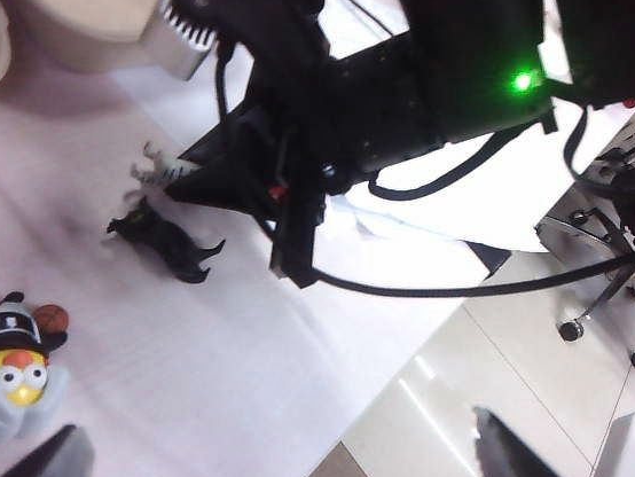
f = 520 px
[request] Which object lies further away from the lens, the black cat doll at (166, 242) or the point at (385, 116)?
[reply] black cat doll at (166, 242)
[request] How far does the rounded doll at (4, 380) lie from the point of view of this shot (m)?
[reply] 0.191
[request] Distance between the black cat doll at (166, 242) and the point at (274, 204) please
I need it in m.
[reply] 0.067
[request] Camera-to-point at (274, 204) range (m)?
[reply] 0.245
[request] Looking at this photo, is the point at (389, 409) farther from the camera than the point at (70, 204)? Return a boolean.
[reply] true
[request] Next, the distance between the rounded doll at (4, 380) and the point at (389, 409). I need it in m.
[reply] 1.107
